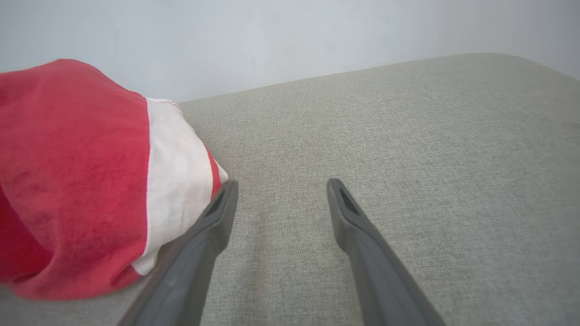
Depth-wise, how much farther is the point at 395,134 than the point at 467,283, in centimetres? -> 8.2 centimeters.
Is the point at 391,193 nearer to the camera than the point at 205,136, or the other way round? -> The point at 391,193.
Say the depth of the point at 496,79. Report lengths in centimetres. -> 24.4 centimeters.
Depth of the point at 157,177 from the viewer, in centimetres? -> 13.6 centimeters.
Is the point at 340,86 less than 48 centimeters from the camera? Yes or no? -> Yes.
